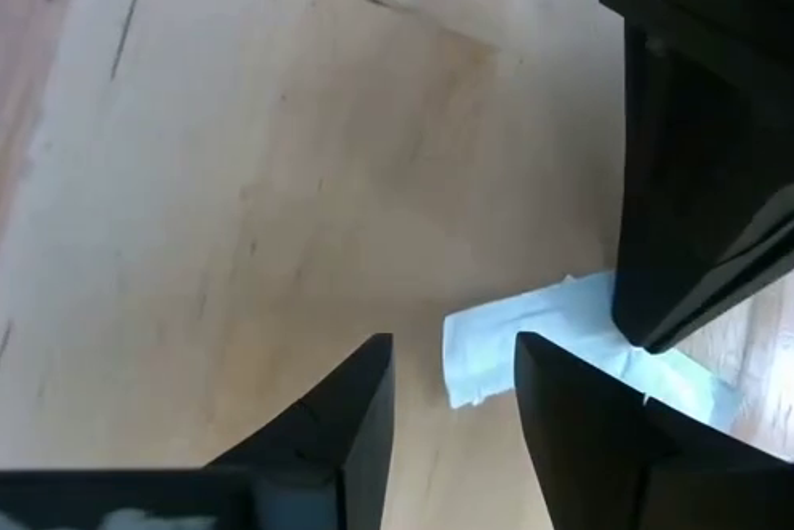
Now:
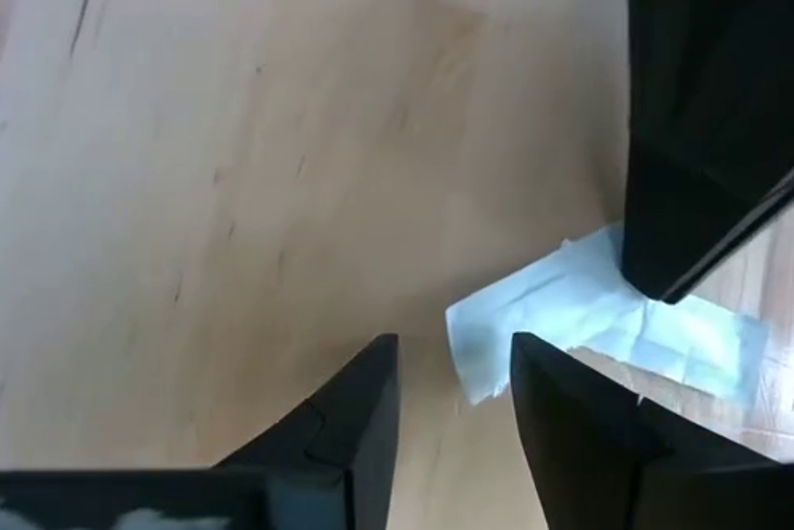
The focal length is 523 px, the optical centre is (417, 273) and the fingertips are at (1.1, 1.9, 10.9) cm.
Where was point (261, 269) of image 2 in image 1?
[279, 281]
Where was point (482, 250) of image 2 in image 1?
[481, 278]
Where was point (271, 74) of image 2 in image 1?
[295, 102]
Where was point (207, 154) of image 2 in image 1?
[233, 174]
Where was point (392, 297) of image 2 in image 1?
[397, 307]
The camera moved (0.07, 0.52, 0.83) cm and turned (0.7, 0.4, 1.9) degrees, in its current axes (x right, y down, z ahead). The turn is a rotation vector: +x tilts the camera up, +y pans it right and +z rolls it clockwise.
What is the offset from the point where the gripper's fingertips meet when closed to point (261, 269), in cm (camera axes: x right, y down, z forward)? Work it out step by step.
Same point in image 1: (279, 281)
Lens distortion: small
Corrected for the turn = (279, 281) rotated by (-0.7, -0.4, -1.9) degrees = (275, 292)
Disparity in y = 292 - 269 = 23 px
Pixels from centre = 292 - 273 = 19 px
Depth = (focal length · move down - pixels from centre · move ahead) / disparity = (523 · 0.52 - 19 · 0.83) / 23 = (271.96 - 15.77) / 23 = 256.19 / 23 = 11.1 cm
Right of the camera = (x - centre x) · depth / focal length = (261 - 417) · 11.1 / 523 = -3.3 cm
Down from the camera = (y - centre y) · depth / focal length = (269 - 273) · 11.1 / 523 = -0.1 cm
Offset = (right, down, depth) - fingertips = (-3.3, -0.1, 11.1) - (1.1, 1.9, 10.9) = (-4.4, -2.0, 0.2) cm
Between the fingers? maybe
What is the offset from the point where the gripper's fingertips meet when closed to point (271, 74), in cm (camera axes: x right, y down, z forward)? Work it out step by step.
Same point in image 1: (295, 102)
Lens distortion: small
Corrected for the turn = (295, 102) rotated by (-0.7, -0.4, -1.9) degrees = (286, 113)
Disparity in y = 113 - 74 = 39 px
Pixels from centre = 113 - 273 = -160 px
Depth = (focal length · move down - pixels from centre · move ahead) / disparity = (523 · 0.52 - (-160) · 0.83) / 39 = (271.96 - (-132.8)) / 39 = 404.76 / 39 = 10.4 cm
Right of the camera = (x - centre x) · depth / focal length = (271 - 417) · 10.4 / 523 = -2.9 cm
Down from the camera = (y - centre y) · depth / focal length = (74 - 273) · 10.4 / 523 = -4.0 cm
Offset = (right, down, depth) - fingertips = (-2.9, -4.0, 10.4) - (1.1, 1.9, 10.9) = (-4.0, -5.9, -0.5) cm
Between the fingers? no
